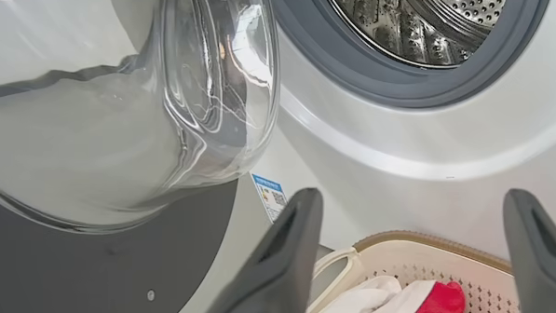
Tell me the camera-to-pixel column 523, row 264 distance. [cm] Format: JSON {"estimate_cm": 8.1}
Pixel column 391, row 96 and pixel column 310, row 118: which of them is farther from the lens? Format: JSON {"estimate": "pixel column 310, row 118"}
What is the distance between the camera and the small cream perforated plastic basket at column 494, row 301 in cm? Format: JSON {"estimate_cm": 48.3}
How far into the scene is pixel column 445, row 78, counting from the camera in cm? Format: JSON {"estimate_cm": 41.8}
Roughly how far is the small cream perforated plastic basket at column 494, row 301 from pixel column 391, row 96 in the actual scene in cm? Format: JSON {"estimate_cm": 26.4}
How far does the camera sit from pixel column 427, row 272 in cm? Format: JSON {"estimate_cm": 54.1}
